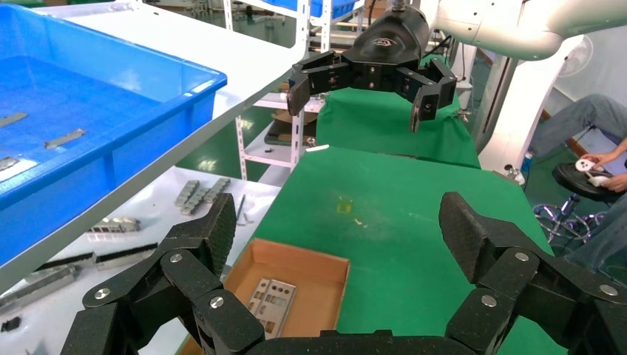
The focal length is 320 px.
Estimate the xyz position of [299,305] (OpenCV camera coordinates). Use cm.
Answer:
(-2.5, 20.4, 52.7)

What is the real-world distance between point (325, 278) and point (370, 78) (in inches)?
14.74

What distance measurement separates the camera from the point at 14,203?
0.212m

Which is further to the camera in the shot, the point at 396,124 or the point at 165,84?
the point at 396,124

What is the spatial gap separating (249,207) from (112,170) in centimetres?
62.6

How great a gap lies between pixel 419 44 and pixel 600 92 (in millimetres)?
3263

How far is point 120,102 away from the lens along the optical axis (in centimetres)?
44.0

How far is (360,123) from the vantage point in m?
1.436

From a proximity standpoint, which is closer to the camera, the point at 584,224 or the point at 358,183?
the point at 358,183

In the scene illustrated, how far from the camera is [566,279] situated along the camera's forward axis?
0.097m

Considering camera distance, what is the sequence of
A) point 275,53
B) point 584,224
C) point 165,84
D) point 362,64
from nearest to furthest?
point 362,64, point 165,84, point 275,53, point 584,224

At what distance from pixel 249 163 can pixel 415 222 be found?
170.3 cm

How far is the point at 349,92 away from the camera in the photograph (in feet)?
4.792

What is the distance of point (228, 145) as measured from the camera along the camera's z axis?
239.2 cm

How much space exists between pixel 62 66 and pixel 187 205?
46.5 cm

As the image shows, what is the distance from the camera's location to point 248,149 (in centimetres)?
189.4

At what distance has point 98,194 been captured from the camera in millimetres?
288

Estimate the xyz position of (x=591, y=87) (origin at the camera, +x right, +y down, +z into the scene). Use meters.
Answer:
(2.366, -0.803, 2.726)

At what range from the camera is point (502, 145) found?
1.821 metres

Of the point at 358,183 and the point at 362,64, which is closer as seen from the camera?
the point at 362,64

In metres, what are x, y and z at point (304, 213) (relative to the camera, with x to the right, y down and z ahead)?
(-0.021, 0.072, 0.726)

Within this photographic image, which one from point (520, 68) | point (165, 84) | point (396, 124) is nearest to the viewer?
point (165, 84)

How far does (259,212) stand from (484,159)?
155.2 cm
